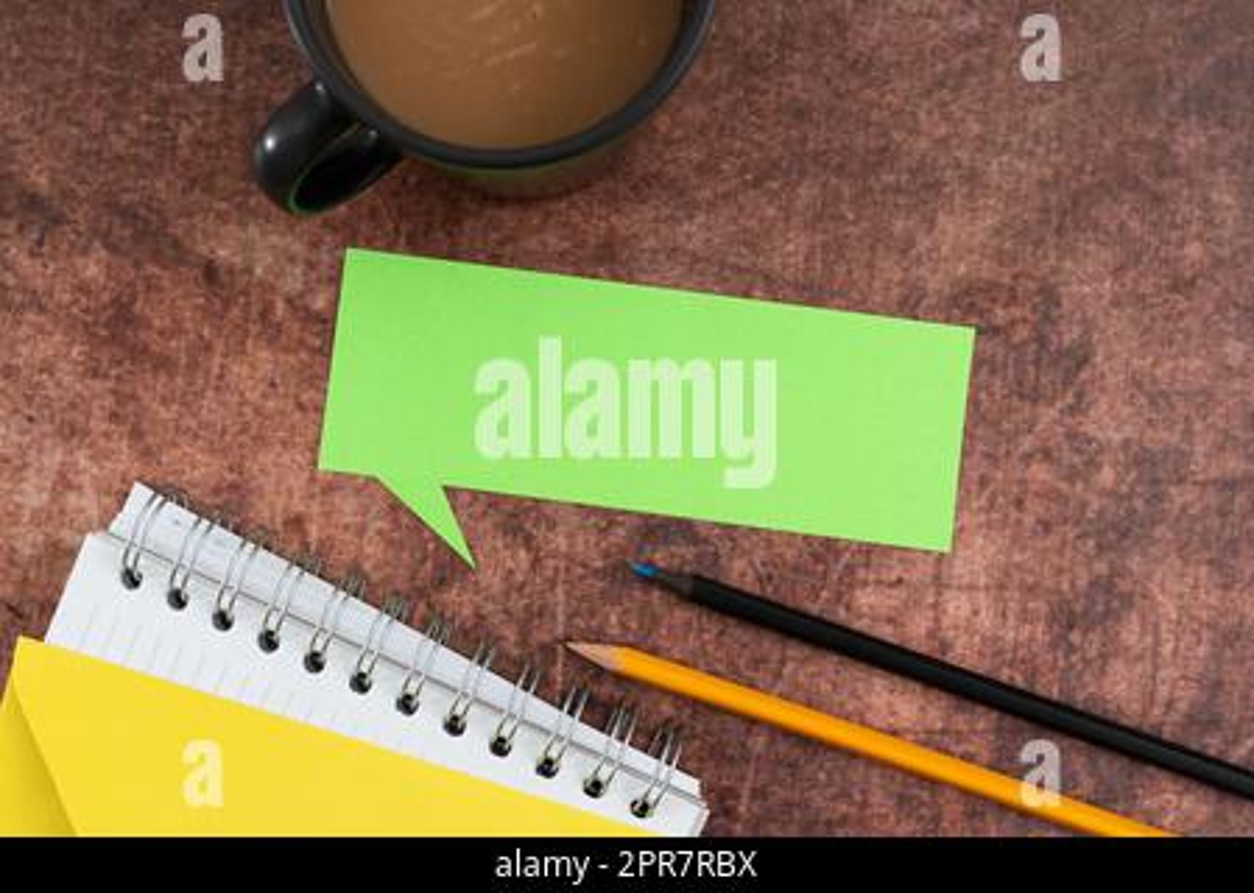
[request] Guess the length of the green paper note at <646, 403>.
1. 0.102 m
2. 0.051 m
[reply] 1. 0.102 m
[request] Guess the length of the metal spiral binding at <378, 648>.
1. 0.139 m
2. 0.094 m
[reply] 2. 0.094 m
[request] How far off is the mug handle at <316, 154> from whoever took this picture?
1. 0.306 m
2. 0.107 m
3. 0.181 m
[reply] 1. 0.306 m
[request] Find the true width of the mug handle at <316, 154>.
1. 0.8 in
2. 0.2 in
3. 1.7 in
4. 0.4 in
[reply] 1. 0.8 in
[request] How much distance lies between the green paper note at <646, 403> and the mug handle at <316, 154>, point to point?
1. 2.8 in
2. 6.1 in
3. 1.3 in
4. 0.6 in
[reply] 1. 2.8 in
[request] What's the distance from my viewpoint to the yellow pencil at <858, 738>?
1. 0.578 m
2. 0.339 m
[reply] 2. 0.339 m
